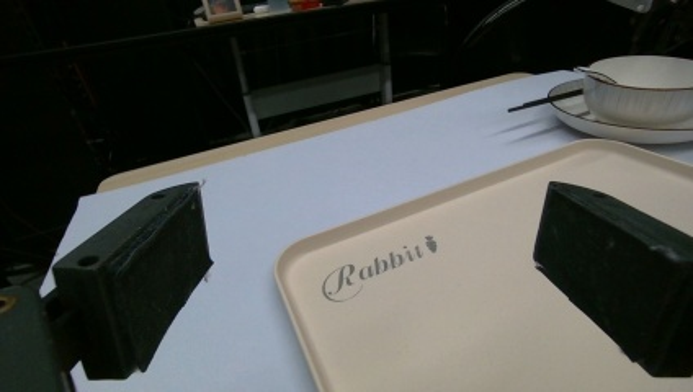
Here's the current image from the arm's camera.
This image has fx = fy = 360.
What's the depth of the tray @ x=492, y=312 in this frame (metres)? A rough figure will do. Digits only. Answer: 0.23
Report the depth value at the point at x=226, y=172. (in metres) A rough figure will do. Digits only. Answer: 0.43
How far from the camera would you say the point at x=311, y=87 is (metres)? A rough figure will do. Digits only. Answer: 1.80
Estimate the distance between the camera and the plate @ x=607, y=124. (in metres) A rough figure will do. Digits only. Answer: 0.38
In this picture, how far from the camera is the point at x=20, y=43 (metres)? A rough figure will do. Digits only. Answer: 1.27
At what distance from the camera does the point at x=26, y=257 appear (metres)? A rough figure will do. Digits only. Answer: 1.39
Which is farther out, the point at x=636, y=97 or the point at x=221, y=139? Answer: point at x=221, y=139
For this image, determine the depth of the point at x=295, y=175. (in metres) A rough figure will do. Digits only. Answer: 0.41
